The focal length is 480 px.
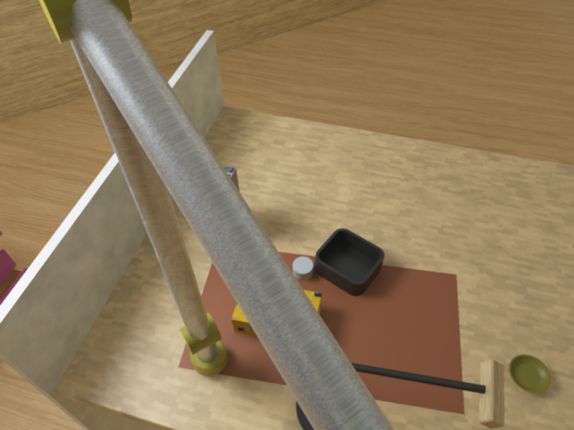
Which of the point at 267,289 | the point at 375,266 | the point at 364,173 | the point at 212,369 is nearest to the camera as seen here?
the point at 267,289

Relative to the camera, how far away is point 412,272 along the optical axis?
111.9 cm

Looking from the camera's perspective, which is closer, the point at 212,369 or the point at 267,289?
the point at 267,289

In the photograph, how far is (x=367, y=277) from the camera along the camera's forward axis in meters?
1.053

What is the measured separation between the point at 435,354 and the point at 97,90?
0.833m

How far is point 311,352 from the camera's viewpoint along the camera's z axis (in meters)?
0.296

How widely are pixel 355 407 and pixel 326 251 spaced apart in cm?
84.8

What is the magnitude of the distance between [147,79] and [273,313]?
0.191m

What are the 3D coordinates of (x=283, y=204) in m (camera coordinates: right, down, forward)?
(-0.010, -0.027, 1.261)

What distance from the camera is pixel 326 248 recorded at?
112.6cm

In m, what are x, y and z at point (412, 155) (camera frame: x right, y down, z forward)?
(0.357, -0.170, 1.367)

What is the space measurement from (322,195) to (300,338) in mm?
993

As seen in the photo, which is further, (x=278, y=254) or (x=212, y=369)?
(x=212, y=369)

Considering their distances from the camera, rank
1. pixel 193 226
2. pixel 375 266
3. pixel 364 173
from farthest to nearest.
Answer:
1. pixel 364 173
2. pixel 375 266
3. pixel 193 226

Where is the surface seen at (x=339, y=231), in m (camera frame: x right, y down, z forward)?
(0.124, 0.038, 1.136)

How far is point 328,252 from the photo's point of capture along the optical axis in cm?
115.0

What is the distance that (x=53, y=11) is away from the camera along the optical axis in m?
0.363

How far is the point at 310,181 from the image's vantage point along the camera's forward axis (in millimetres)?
1311

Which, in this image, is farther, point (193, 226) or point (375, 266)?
point (375, 266)

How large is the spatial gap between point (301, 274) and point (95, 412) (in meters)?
0.593

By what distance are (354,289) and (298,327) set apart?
0.779 m

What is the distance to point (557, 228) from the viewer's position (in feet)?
3.900

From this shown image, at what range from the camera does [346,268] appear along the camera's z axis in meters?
1.127
